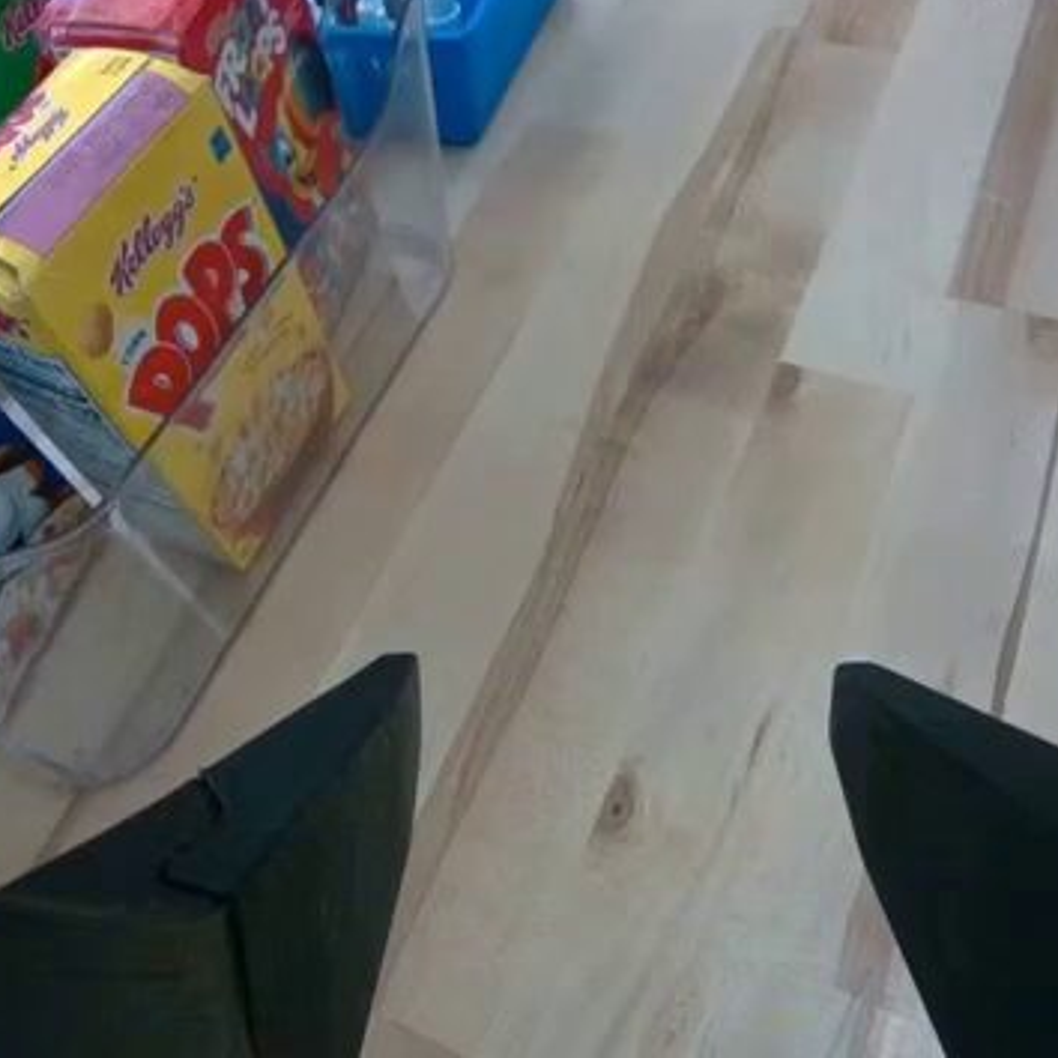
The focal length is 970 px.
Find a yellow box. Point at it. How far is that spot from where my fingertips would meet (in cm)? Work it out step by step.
Where the fingertips would meet: pixel (631, 699), depth: about 11.0 cm
Yellow box: pixel (91, 249), depth: about 20.7 cm
Forward = object depth - fingertip depth = 20.7 - 11.0 = 9.7 cm
Right of the fingertips: about -10.7 cm
Down from the fingertips: about -7.9 cm
Distance = sqrt(forward^2 + right^2 + down^2) = sqrt(9.7^2 + (-10.7)^2 + (-7.9)^2) = 16.5 cm
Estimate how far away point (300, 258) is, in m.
0.27
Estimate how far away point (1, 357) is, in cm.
22.3
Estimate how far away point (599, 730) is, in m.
0.26
